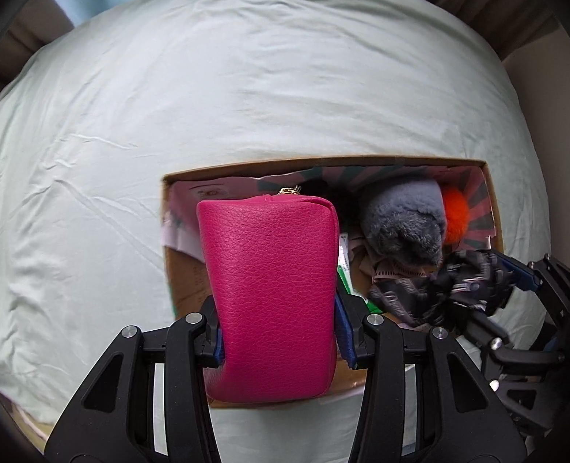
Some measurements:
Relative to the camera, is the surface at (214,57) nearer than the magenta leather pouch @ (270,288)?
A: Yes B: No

B

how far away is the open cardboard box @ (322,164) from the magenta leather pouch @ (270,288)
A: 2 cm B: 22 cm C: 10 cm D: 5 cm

C

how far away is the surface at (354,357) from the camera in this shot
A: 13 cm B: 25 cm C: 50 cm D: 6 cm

D

